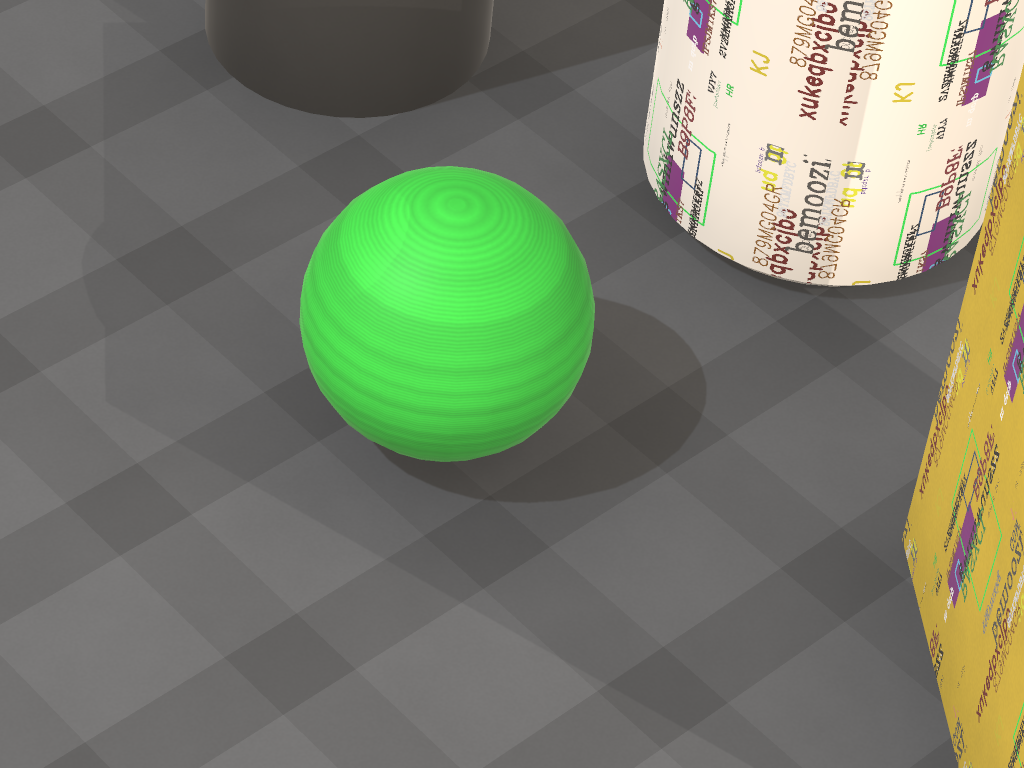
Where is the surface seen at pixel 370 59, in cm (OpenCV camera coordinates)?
(-3.6, -8.2, 78.0)

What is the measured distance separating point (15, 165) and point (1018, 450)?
0.929 ft

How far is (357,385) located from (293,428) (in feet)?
0.144

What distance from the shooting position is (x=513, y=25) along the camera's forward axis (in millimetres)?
825

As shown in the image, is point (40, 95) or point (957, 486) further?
point (40, 95)

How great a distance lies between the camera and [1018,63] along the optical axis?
733 mm

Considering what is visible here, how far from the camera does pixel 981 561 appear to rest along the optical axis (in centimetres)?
63.8

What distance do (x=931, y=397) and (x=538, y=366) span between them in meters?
0.115

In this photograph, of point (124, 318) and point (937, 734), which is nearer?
point (937, 734)

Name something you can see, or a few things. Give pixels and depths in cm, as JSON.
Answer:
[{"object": "ball", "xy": [447, 314], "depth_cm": 66.3}]

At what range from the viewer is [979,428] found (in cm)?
63.9

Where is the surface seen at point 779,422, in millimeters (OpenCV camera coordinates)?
(63, 9, 728)

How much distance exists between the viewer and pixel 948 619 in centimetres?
66.5

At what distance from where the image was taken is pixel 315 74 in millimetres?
784

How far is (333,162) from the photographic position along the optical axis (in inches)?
30.72

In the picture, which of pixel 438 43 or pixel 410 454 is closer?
pixel 410 454

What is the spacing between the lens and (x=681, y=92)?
74.3cm
